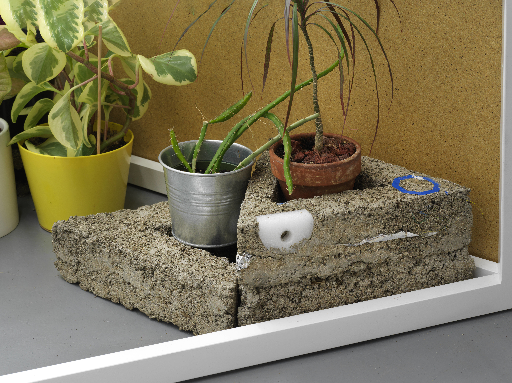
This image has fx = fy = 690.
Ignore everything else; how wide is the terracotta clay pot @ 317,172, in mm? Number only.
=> 113
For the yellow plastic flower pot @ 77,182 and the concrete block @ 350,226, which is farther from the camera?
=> yellow plastic flower pot
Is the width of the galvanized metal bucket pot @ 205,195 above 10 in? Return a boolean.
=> False
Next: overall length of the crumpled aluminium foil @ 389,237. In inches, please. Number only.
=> 4.9
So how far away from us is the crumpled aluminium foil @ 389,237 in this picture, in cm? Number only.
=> 87.6
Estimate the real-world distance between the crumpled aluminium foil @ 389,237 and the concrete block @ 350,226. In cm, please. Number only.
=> 5.8
